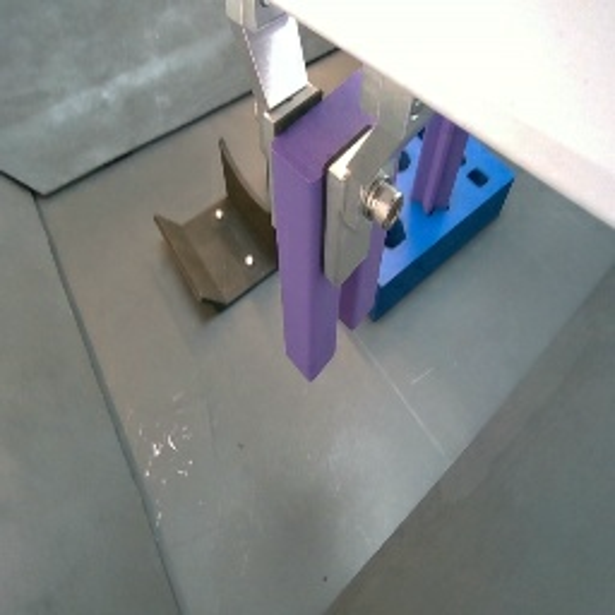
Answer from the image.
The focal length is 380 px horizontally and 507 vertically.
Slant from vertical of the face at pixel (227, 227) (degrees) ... 88
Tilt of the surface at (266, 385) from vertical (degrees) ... 90
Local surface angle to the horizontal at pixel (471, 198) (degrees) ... 2
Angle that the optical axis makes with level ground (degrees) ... 55
